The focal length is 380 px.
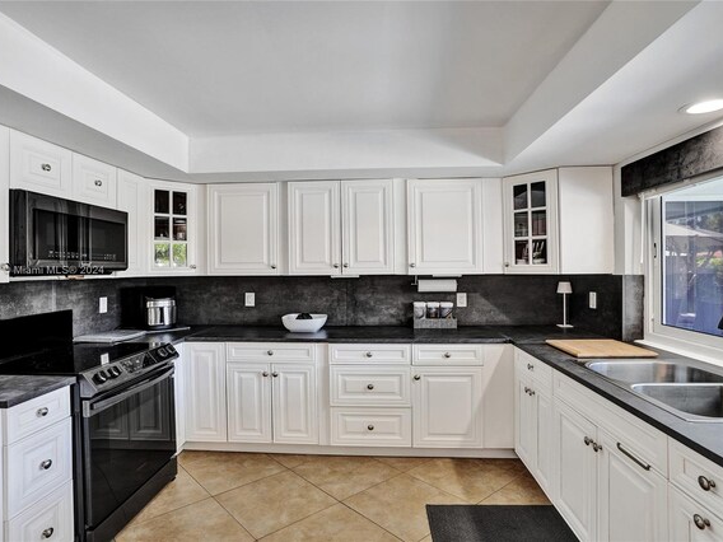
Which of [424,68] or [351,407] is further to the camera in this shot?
[351,407]

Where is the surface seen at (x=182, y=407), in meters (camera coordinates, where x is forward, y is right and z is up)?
(2.69, -1.31, -1.00)

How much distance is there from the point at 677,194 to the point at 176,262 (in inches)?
134

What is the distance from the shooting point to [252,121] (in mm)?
2499

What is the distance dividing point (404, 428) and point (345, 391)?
0.49 metres

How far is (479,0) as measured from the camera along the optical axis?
1.42 meters

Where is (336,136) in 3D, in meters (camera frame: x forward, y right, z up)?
(2.71, -0.18, 0.97)

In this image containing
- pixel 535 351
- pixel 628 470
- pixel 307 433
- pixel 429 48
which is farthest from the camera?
pixel 307 433

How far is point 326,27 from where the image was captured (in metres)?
1.55

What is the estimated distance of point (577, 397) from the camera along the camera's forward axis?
5.93 feet

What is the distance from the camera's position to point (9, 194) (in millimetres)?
1713

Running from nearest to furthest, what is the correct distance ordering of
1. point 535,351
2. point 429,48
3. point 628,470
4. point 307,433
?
1. point 628,470
2. point 429,48
3. point 535,351
4. point 307,433

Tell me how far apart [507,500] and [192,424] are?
85.3 inches

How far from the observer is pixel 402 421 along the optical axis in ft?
8.76

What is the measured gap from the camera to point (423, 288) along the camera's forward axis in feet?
10.3

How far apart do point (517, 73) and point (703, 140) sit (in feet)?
3.11

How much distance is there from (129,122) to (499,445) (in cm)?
314

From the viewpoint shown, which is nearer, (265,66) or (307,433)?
(265,66)

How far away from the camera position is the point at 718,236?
200 cm

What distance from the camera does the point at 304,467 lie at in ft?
8.48

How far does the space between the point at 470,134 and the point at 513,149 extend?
35 cm

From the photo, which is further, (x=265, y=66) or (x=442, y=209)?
(x=442, y=209)

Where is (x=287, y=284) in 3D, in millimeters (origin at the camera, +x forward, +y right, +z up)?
(3297, -662, -118)
